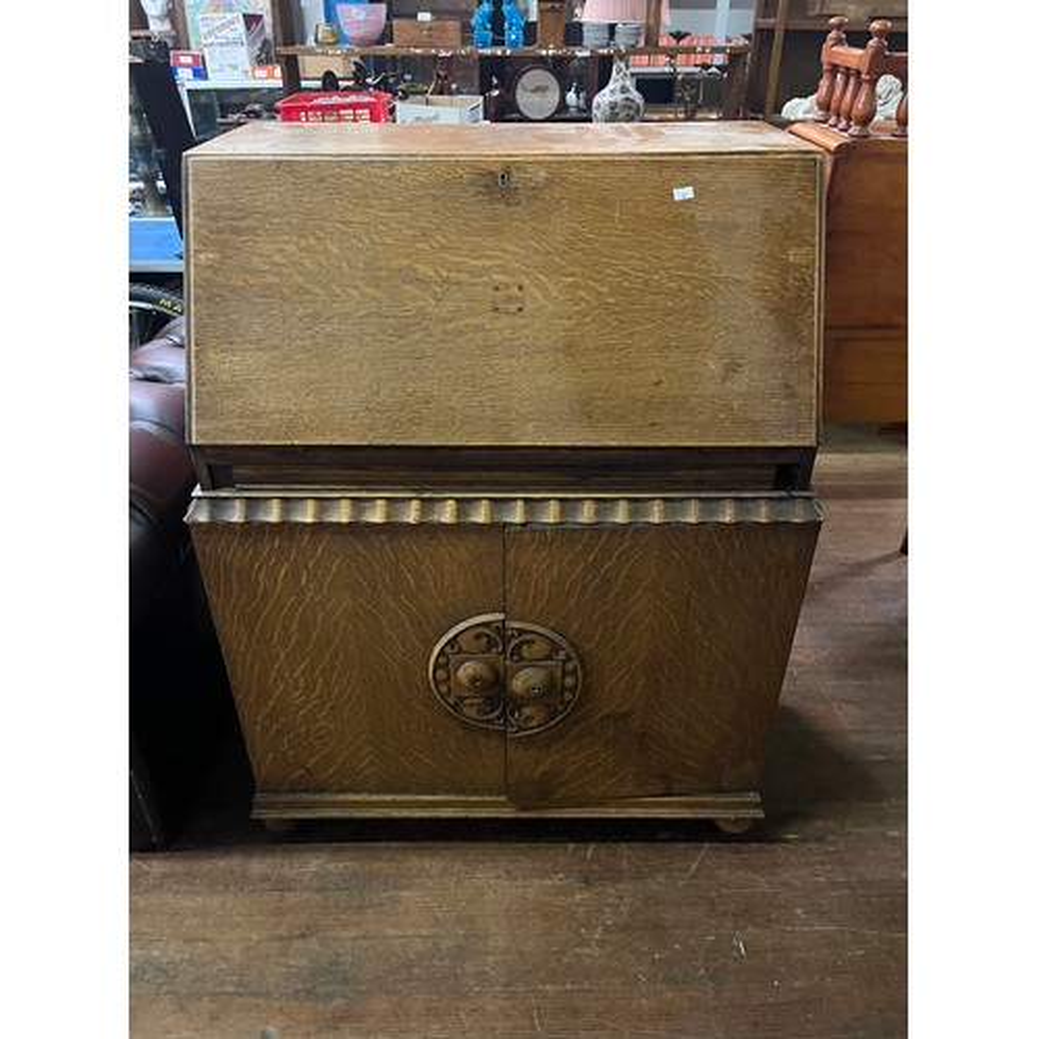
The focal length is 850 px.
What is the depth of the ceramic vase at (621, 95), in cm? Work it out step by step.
Endpoints: (618, 59), (618, 123)
Actual size ≈ 18.2 cm
Size in pixels = 123 - 59 = 64 px
Distance = focal length * actual size / size in pixels = 850 * 18.2 / 64 = 241.7 cm
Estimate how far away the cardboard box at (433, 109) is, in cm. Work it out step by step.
Endpoints: (394, 109), (483, 109)
Actual size ≈ 25.4 cm
Size in pixels = 483 - 394 = 89 px
Distance = focal length * actual size / size in pixels = 850 * 25.4 / 89 = 242.6 cm
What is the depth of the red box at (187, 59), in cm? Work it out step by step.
Endpoints: (170, 58), (203, 59)
Actual size ≈ 12.2 cm
Size in pixels = sqrt((203 - 170)^2 + (59 - 58)^2) = 33 px
Distance = focal length * actual size / size in pixels = 850 * 12.2 / 33 = 314.2 cm
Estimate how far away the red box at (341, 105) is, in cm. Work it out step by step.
Endpoints: (274, 107), (392, 107)
Actual size ≈ 28.2 cm
Size in pixels = 392 - 274 = 118 px
Distance = focal length * actual size / size in pixels = 850 * 28.2 / 118 = 203.1 cm
